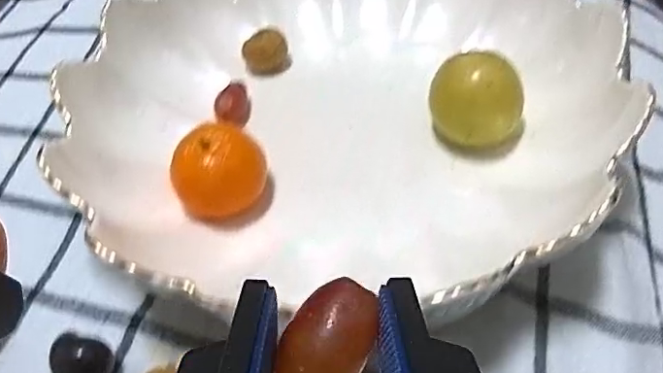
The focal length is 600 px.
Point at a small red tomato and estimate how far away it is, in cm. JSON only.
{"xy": [325, 345], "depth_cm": 11.1}
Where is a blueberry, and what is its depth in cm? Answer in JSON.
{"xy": [82, 362], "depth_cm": 21.9}
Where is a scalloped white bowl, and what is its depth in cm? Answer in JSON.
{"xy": [374, 2], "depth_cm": 37.2}
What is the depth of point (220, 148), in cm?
26.9
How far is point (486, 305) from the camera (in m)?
0.242
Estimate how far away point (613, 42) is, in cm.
26.2
